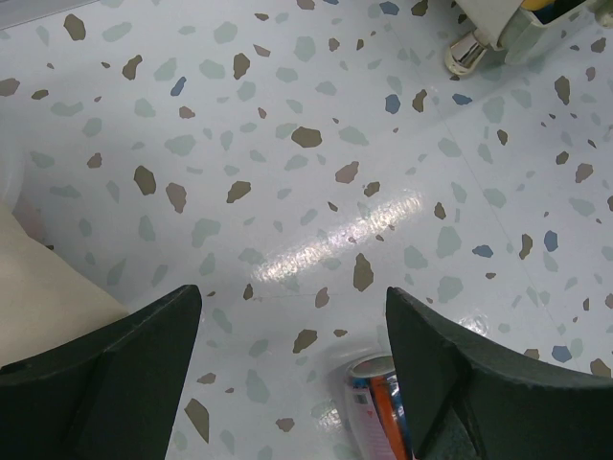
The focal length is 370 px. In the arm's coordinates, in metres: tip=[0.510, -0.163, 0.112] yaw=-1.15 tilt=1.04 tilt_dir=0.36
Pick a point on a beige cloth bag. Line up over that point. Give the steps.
Beige cloth bag: pixel (50, 306)
Where the gripper would land: (282, 299)
Gap right in the picture ≈ -0.075 m
Gap up in the picture ≈ -0.005 m
Picture right, in the arm's axes = (cos(yaw), sin(yaw)) = (cos(-1.15), sin(-1.15)) = (0.408, -0.913)
Picture up, in the arm's axes = (-sin(yaw), cos(yaw)) = (0.913, 0.408)
Move = gap right · picture right + gap up · picture up = -0.075 · (0.408, -0.913) + (-0.005) · (0.913, 0.408) = (-0.035, 0.066) m
Target = tip + move = (0.510, -0.163) + (-0.035, 0.066) = (0.475, -0.097) m
Length of the move = √((-0.035)² + 0.066²) = 0.075 m
Lined up to begin with (within 0.02 m)? 0.075 ≥ 0.02, so no
